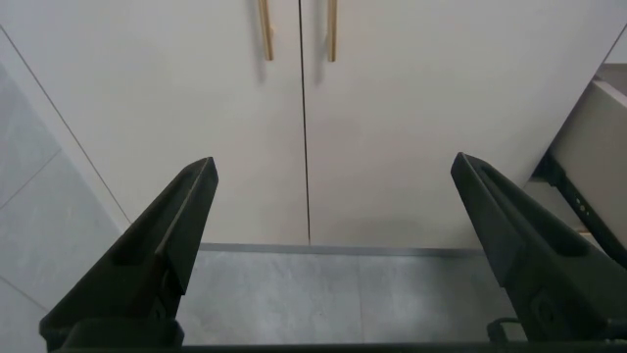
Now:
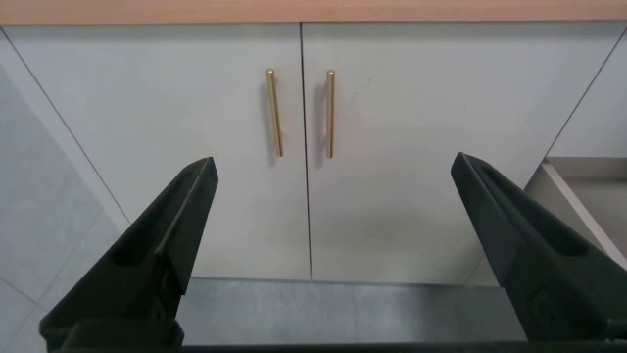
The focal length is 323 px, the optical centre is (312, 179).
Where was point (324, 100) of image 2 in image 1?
out of view
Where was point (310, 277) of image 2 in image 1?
[308, 243]
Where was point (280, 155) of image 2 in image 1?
[270, 59]
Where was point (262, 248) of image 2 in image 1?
[252, 201]
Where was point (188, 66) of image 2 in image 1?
out of view
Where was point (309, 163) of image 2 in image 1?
[306, 76]
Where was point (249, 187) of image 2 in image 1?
[234, 114]
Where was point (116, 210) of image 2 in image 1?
[79, 152]
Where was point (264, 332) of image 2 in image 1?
[256, 306]
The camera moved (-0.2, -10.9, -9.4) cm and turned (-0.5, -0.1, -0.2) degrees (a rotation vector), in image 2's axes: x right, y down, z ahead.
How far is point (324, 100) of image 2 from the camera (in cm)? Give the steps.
In image 1: out of view, so can't triangulate
Depth by eye ≈ 42.3 cm
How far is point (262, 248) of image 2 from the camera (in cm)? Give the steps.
In image 1: (252, 201)
Lens distortion: small
Without the rotation = (252, 201) rotated by (0.5, 0.1, 0.2) degrees = (253, 198)
Shift in y = 198 − 248 = -50 px
Pixels from centre = 198 − 179 = 19 px
Depth = (focal length × move down − pixels from centre × move ahead) ÷ shift = (323 × (-10.9) − 19 × (-9.4)) ÷ (-50) = (-3520.7 − (-178.6)) ÷ (-50) = -3342.1 ÷ (-50) = 66.8 cm
